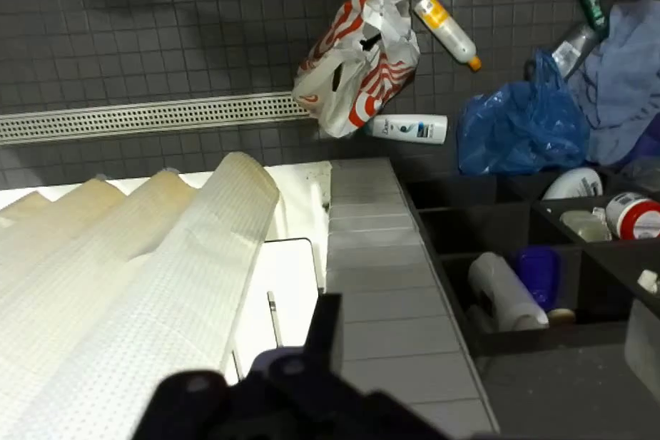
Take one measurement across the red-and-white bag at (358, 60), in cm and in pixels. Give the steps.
Real size: about 20.5 cm
Edge pixels: (323, 36), (399, 89)
Size in the image = sqrt((399 - 323)^2 + (89 - 36)^2) = 93 px
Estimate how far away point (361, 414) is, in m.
0.09
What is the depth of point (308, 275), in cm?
98.5
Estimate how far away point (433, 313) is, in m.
0.58
